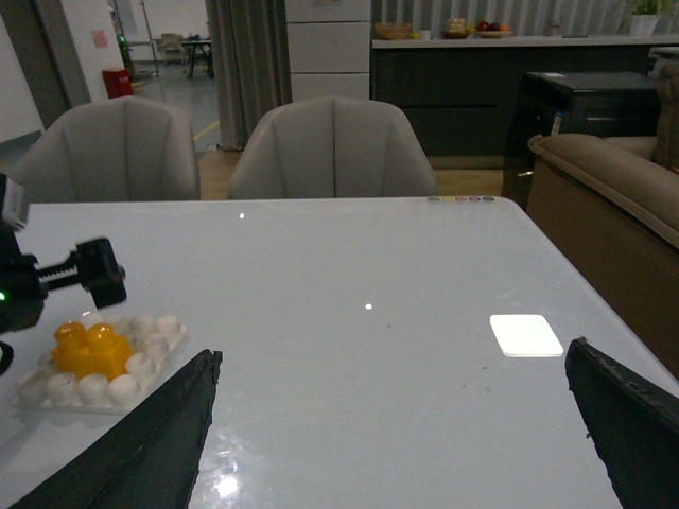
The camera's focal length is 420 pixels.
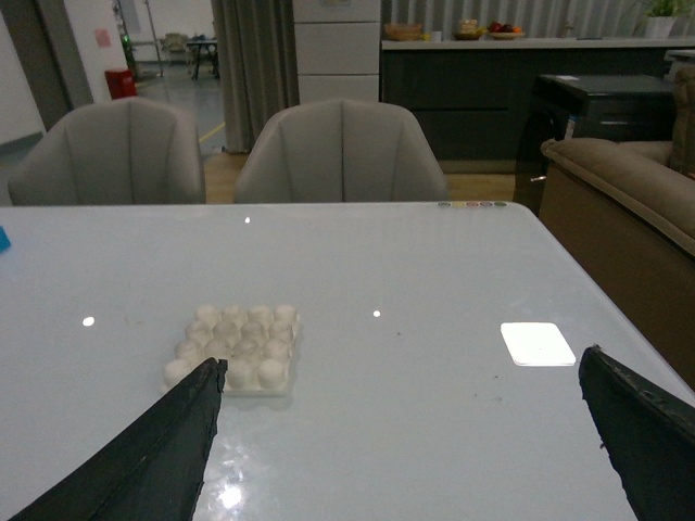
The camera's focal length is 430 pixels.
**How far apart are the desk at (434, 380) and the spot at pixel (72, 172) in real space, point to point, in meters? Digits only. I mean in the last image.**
1.010

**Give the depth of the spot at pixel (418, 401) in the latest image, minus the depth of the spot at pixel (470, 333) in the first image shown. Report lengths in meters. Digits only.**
-0.077

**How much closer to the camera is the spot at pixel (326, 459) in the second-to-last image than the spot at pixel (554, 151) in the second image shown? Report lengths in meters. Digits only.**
1.280

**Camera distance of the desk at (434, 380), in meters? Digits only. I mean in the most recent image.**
0.461

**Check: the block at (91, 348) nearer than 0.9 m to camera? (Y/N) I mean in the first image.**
Y.

